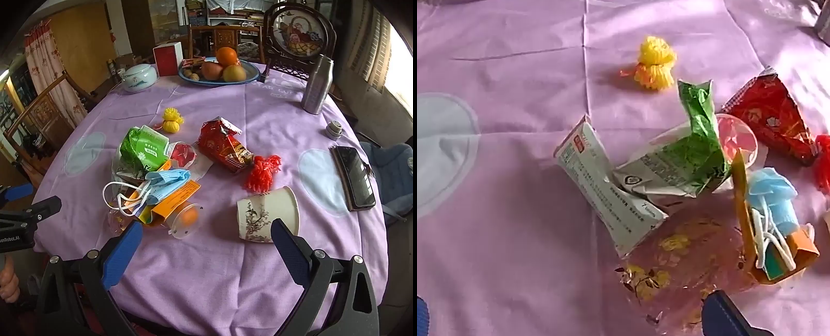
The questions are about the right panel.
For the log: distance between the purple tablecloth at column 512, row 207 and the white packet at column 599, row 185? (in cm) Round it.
About 8 cm
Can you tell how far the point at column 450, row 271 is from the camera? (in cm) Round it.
About 22 cm
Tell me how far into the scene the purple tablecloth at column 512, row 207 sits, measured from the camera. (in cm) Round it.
About 26 cm
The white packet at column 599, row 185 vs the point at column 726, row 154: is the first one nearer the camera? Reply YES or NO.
YES
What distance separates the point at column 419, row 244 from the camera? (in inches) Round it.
About 9 in
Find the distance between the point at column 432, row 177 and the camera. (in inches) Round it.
About 10 in
